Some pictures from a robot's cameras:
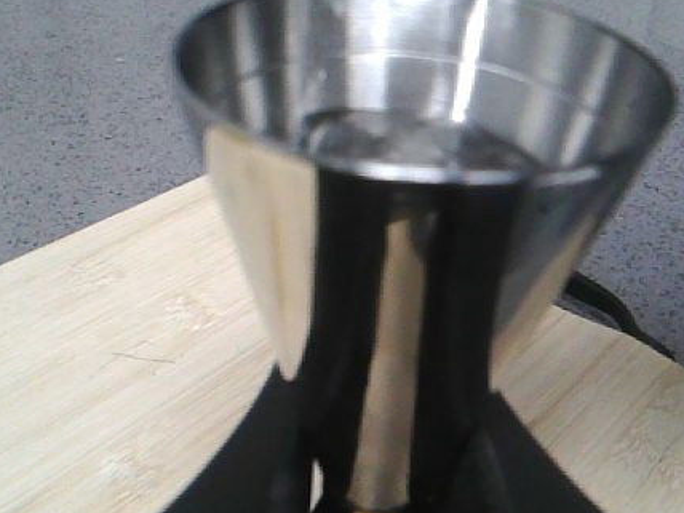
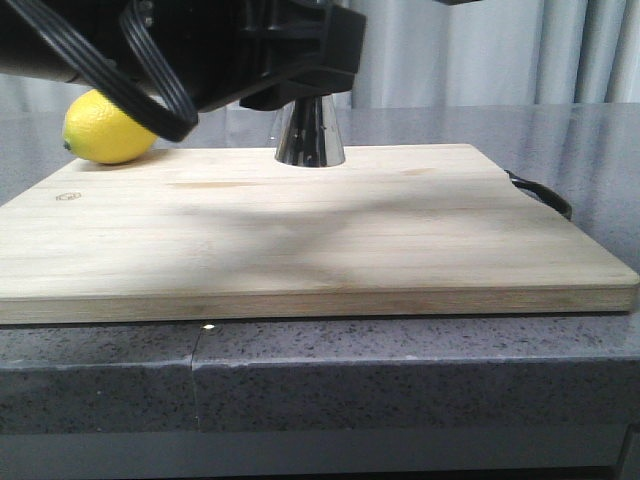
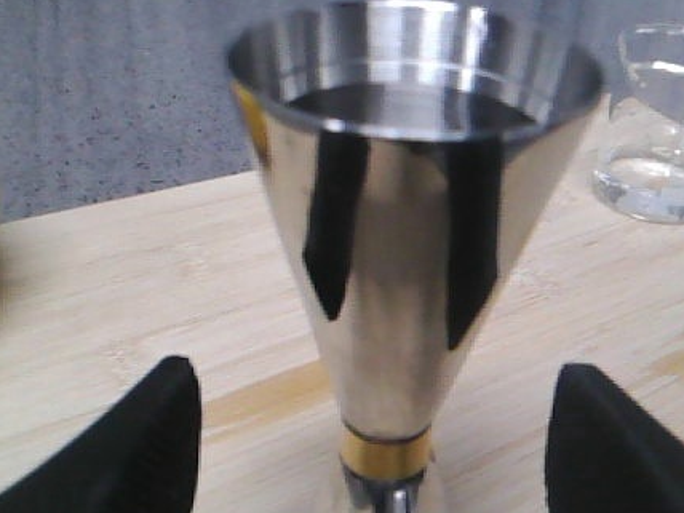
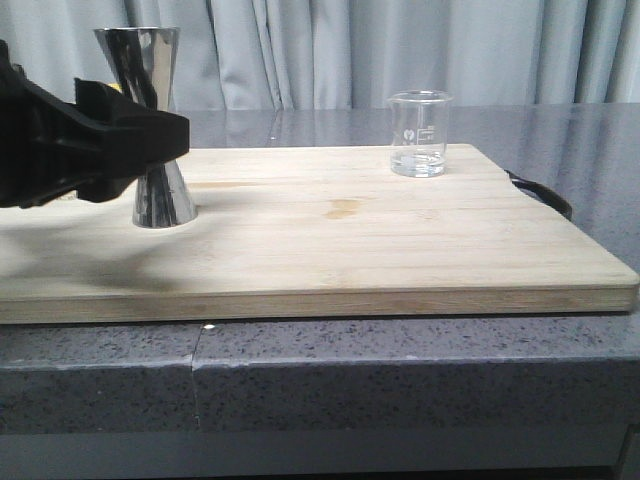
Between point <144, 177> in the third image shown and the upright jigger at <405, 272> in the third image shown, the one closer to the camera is the upright jigger at <405, 272> in the third image shown.
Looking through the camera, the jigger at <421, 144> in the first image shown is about 0.10 meters away.
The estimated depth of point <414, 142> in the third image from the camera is 0.07 meters.
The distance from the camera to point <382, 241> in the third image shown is 0.08 meters.
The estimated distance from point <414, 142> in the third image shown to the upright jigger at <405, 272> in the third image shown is 0.02 meters.
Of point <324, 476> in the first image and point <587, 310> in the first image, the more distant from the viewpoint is point <587, 310> in the first image.
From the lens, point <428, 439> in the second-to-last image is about 0.13 meters away.
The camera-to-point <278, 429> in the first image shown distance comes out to 0.09 meters.
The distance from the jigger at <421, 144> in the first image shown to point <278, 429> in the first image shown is 0.04 meters.
